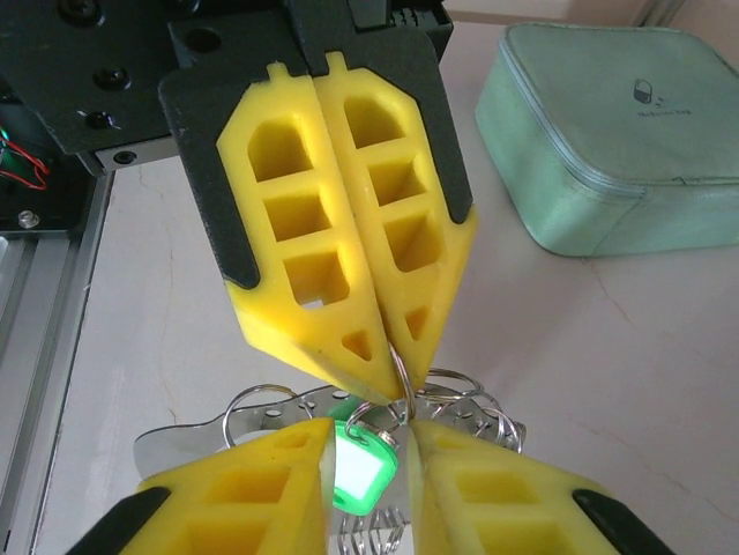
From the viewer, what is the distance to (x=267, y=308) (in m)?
0.08

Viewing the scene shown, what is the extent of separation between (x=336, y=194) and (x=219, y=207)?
21mm

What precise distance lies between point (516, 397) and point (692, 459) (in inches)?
5.08

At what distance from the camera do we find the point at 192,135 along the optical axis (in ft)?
0.25

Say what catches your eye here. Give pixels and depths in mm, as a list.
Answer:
- mint case [618, 133]: 371 mm

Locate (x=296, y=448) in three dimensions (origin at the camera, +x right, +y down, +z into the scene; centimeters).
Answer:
(-1.2, 2.9, 7.7)

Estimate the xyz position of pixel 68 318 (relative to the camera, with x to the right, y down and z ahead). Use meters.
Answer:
(-0.206, 0.028, 0.311)

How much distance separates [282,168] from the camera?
0.09m

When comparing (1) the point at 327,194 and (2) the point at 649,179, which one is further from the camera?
(2) the point at 649,179

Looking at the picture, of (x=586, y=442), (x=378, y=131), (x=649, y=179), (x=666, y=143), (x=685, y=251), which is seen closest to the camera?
(x=378, y=131)

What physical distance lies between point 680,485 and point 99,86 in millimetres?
386

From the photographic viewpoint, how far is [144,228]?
1.177ft

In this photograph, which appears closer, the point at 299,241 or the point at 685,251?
the point at 299,241

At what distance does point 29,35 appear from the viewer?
7.7 centimetres

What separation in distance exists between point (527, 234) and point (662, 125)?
0.475ft

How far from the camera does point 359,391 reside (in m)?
0.09

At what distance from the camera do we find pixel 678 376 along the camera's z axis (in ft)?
1.16

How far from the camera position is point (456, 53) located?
569mm
